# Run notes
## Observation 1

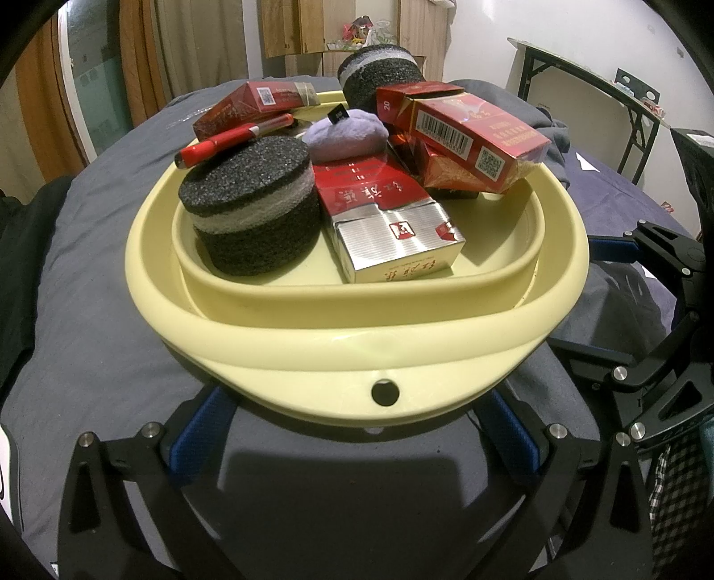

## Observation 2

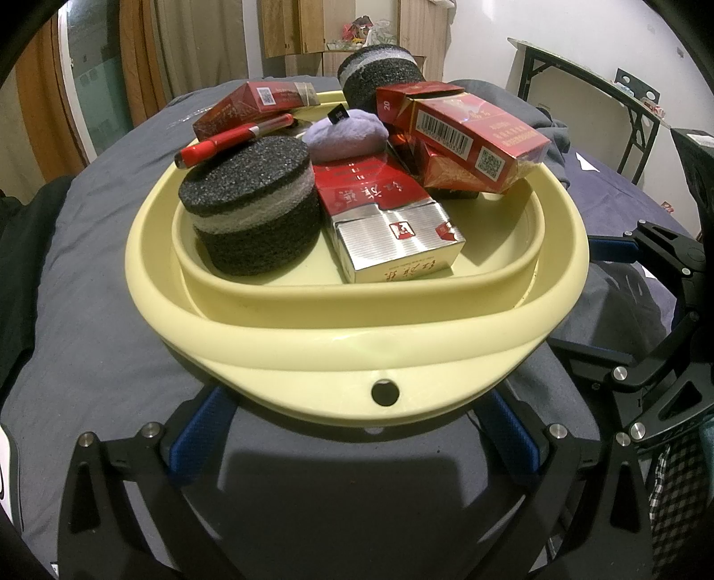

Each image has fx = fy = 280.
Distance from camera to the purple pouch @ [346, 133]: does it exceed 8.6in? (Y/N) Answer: N
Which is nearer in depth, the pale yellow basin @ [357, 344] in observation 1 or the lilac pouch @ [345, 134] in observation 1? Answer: pale yellow basin
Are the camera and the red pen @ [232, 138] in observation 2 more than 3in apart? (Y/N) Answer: Y
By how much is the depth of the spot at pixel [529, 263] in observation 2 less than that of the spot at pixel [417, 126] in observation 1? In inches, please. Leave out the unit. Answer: 0.8
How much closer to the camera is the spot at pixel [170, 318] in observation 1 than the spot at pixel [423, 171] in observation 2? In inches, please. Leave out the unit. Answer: 2.1
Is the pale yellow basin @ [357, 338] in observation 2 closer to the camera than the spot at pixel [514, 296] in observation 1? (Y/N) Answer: Y
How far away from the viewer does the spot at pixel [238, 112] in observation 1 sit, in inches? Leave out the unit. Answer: 4.8
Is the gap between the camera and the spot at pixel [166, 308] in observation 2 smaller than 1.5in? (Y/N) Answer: N
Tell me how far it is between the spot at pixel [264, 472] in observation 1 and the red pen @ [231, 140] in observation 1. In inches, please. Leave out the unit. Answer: 5.9
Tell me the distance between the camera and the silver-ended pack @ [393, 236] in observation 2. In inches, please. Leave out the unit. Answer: 4.8
